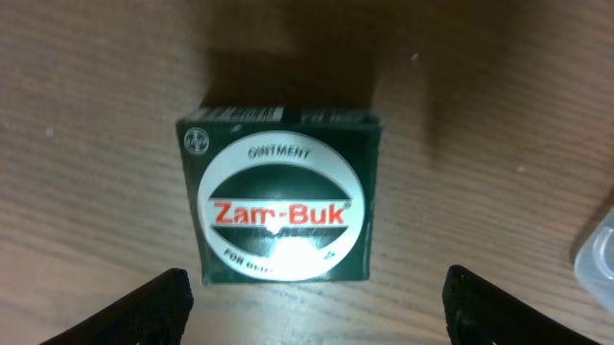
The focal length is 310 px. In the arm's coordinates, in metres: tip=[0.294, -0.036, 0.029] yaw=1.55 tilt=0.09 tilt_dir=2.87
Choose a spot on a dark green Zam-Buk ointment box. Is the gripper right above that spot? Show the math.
Dark green Zam-Buk ointment box: at (278, 195)
Where the gripper would land: (304, 261)
Gap right in the image ≈ -0.008 m
Gap up in the image ≈ 0.024 m
Image right, in the arm's axes = (cos(yaw), sin(yaw)) = (cos(1.55), sin(1.55)) = (0.021, 1.000)
Image up, in the arm's axes = (-sin(yaw), cos(yaw)) = (-1.000, 0.021)
Move = gap right × image right + gap up × image up = -0.008 × (0.021, 1.000) + 0.024 × (-1.000, 0.021) = (-0.024, -0.007) m
Target = tip + move = (0.294, -0.036) + (-0.024, -0.007) = (0.270, -0.043) m
Length of the move = √((-0.024)² + (-0.007)²) = 0.025 m
Lined up (within 0.02 m)? 0.025 ≥ 0.02, so no
